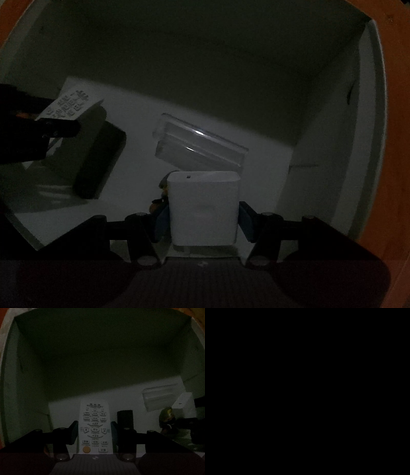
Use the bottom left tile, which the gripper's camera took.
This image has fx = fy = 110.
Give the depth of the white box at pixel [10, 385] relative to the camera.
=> 8.9 cm
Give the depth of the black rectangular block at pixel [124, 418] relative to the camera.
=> 19.2 cm
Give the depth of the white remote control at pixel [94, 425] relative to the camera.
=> 14.7 cm
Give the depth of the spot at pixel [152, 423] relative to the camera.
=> 21.2 cm
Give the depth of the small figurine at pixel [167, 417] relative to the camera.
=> 19.2 cm
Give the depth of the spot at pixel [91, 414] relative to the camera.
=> 15.5 cm
